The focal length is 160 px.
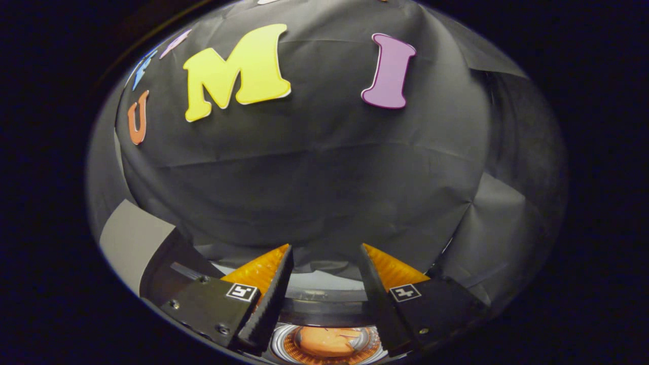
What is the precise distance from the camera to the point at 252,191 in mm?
539

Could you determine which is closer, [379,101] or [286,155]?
[379,101]

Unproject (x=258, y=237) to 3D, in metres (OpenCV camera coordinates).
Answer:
(-0.353, 0.303, 0.722)

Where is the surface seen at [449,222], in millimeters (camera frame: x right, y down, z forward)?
(427, 153, 443)

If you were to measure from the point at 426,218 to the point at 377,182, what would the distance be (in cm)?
24.6

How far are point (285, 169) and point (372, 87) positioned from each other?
0.372m

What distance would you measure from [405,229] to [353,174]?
13.64 inches

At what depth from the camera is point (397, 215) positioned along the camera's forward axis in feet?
1.914

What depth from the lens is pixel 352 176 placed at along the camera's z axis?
0.526m

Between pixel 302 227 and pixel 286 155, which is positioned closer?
pixel 286 155

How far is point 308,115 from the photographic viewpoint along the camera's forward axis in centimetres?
38.8

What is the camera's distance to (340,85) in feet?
1.106

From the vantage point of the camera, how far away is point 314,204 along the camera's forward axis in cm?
59.5

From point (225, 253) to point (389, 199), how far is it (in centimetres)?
104.9

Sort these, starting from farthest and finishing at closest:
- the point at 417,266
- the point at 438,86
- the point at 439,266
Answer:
1. the point at 417,266
2. the point at 439,266
3. the point at 438,86

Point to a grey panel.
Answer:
(134, 240)

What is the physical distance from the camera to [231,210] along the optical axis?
23.43 inches

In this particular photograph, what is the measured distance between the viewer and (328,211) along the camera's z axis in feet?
2.036
